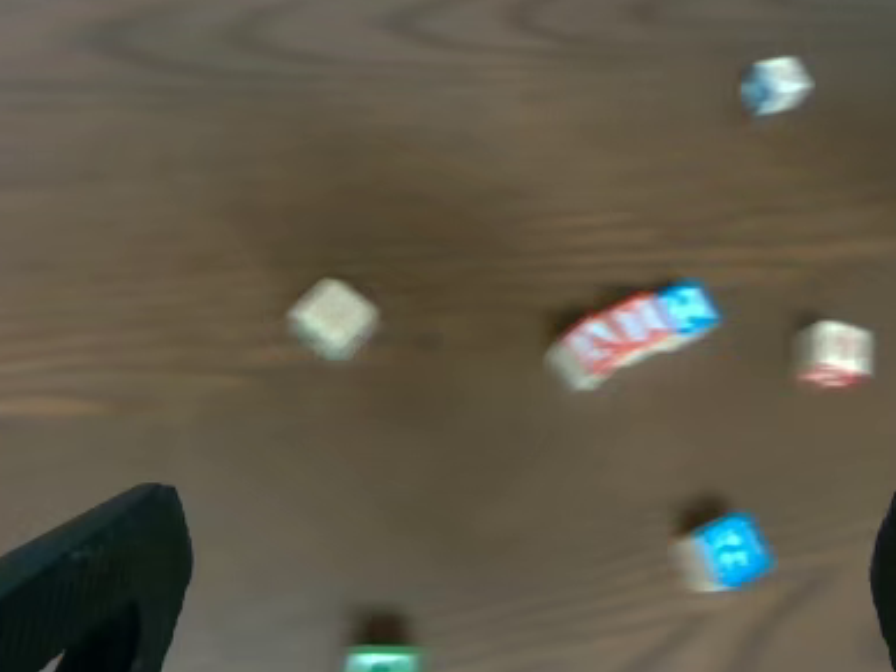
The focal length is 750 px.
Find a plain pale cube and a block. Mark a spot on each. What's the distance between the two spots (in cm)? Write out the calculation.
Plain pale cube: at (331, 315), depth ≈ 40.8 cm
Block: at (779, 81), depth ≈ 56.3 cm
Difference in the image plane ≈ 33.9 cm
Depth difference = 56.3 − 40.8 = 15.5 cm
Distance = √(difference in the image plane² + depth difference²) = √(33.9² + 15.5²) = 37.3 cm
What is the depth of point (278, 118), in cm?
49.3
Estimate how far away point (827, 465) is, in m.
0.462
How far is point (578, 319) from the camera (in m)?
0.472
